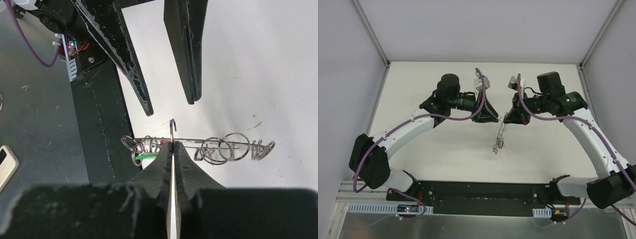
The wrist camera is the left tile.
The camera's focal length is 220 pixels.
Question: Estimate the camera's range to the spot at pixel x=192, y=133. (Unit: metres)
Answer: 0.401 m from the camera.

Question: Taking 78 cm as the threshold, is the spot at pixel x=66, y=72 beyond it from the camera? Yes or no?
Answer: No.

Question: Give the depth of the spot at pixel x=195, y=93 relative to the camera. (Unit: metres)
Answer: Estimated at 0.138 m.

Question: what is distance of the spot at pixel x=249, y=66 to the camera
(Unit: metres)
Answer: Close to 0.376 m.

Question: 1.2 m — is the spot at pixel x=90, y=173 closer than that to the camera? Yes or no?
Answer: Yes.

